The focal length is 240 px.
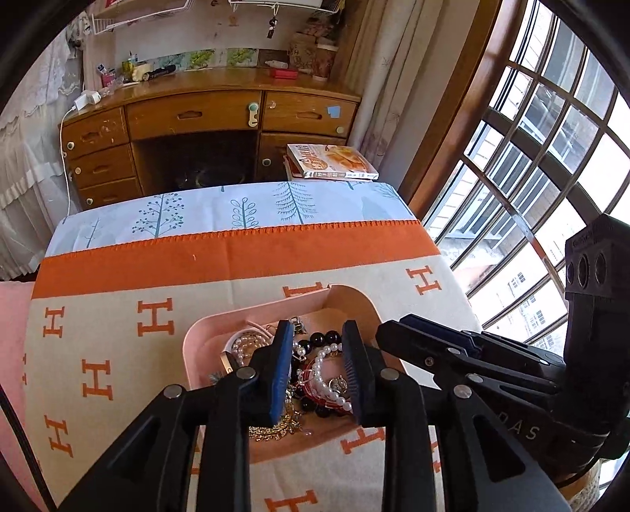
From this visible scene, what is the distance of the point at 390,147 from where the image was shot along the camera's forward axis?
0.836 meters

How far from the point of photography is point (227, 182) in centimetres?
103.4

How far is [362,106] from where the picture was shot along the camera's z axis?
2.367 feet

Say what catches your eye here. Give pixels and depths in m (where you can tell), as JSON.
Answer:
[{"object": "gold chain", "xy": [276, 427]}, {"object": "wooden desk", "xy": [197, 130], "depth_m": 0.677}, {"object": "blanket", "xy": [118, 323], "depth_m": 0.201}, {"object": "pearl bracelet", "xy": [316, 377]}, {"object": "barred window", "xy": [531, 158]}, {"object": "book", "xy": [330, 162], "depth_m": 0.661}]

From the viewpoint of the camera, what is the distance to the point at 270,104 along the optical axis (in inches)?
26.44

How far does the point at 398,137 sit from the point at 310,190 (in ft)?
2.041

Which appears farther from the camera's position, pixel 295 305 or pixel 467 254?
pixel 467 254

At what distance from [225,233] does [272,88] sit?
2.051 feet

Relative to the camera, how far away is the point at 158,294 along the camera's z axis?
235 millimetres

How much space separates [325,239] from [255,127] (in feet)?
2.103

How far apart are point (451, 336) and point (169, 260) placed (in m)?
0.301

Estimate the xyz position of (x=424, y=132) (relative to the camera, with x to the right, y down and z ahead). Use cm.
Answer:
(37.0, -44.7, 65.5)

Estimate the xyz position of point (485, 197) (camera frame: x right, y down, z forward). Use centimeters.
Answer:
(98.8, -39.8, 108.9)

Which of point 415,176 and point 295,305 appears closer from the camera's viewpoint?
point 295,305

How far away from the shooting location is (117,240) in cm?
26.1

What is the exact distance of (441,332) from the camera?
0.135 metres

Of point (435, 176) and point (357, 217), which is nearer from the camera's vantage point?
point (357, 217)

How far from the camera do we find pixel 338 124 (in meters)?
0.785
